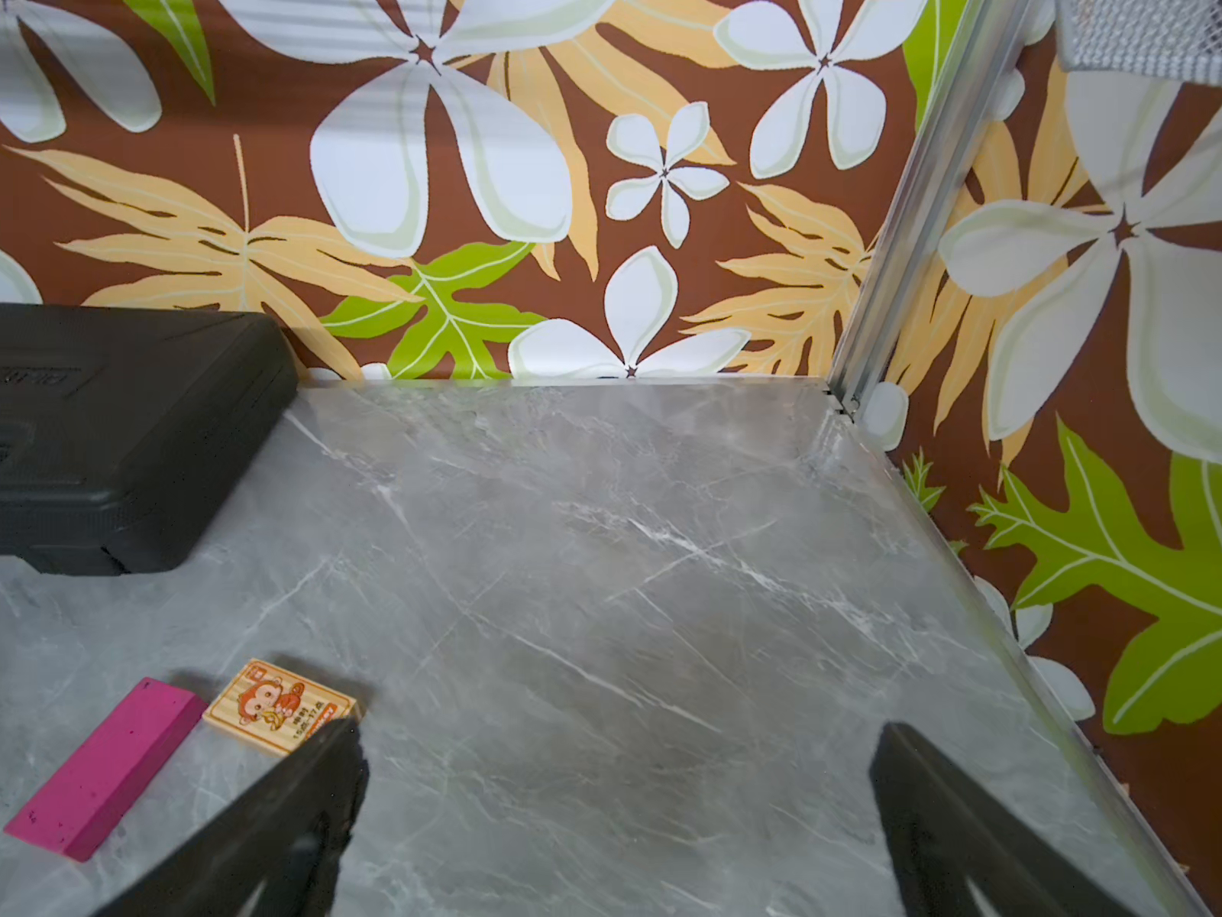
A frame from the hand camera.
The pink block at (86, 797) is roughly 3.2 centimeters across.
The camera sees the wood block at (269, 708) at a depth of 23.4 centimeters.
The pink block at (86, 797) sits 20.5 centimeters from the camera.
